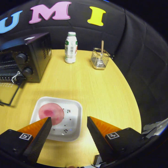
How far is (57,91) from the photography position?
0.269 meters

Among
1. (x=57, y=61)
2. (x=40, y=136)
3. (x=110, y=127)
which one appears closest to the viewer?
(x=40, y=136)

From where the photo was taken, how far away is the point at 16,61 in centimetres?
16.2

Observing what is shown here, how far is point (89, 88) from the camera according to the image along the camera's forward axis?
30.7 cm

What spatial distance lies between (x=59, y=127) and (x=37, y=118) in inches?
3.03

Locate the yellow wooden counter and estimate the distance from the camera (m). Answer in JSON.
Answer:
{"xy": [101, 93], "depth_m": 0.298}

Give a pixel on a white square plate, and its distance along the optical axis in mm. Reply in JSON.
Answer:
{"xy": [73, 130], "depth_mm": 183}

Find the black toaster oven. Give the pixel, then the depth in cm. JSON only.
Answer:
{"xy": [21, 59], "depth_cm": 15.7}

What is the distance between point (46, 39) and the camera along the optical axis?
0.261 meters

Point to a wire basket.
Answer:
[100,59]

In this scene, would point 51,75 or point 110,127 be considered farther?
point 51,75

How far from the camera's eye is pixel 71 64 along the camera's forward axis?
0.403 m

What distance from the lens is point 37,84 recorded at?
273mm

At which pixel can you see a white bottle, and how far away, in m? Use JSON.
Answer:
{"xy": [70, 48], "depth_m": 0.332}

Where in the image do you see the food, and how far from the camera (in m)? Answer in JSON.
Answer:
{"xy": [51, 113], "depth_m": 0.206}

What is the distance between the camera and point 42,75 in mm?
313

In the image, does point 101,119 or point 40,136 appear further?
point 101,119

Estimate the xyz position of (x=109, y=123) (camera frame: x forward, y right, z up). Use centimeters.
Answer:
(21.7, 9.2, -14.7)

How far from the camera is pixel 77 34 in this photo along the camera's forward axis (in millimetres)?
551

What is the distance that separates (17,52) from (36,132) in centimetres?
23.7

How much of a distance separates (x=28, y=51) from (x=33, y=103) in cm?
19.6

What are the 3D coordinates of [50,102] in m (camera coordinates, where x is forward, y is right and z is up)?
(0.232, -0.110, -0.070)

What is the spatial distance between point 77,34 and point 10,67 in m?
0.614
